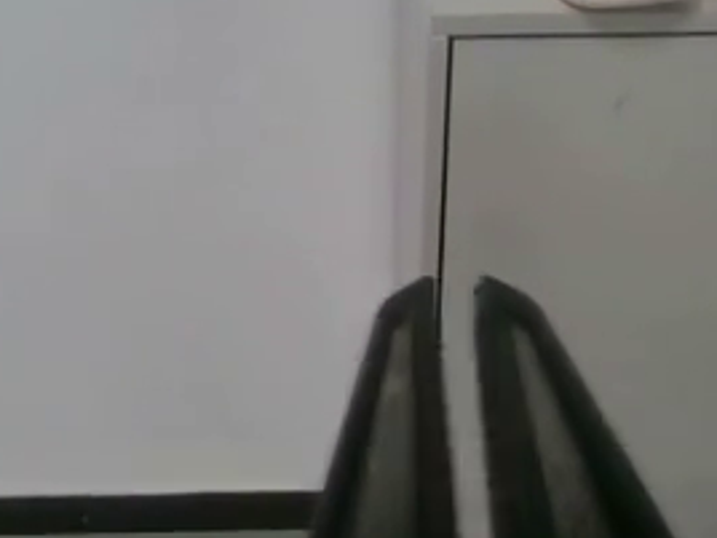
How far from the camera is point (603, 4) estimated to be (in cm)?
41.1

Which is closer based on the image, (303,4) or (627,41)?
(627,41)

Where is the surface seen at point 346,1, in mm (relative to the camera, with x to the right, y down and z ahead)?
(-10, -212, 717)

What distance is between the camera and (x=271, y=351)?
3.042 ft

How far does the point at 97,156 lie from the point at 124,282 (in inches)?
5.43

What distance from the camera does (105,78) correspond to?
0.751 meters

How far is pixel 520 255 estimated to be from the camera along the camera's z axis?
1.650 ft

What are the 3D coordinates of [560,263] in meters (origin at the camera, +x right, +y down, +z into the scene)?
(0.117, -0.003, 0.508)

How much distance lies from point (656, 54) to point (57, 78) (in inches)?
20.10

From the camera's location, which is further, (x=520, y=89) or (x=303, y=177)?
(x=303, y=177)

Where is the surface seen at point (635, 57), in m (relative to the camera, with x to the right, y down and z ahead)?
(0.135, -0.103, 0.434)

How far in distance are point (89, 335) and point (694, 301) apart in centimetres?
61.7

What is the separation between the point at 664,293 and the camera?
52.5 cm

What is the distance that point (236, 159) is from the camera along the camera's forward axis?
31.30 inches

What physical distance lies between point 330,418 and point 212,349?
6.39 inches

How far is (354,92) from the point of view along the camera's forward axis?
761 mm

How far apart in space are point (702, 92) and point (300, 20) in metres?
0.372

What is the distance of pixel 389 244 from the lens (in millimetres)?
845

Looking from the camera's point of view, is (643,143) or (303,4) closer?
(643,143)

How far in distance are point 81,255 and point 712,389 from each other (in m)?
0.581

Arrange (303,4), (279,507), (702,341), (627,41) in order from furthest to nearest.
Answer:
(279,507), (303,4), (702,341), (627,41)

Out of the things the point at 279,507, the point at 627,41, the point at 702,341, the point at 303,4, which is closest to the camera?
the point at 627,41

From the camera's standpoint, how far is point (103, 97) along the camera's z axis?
0.760 metres
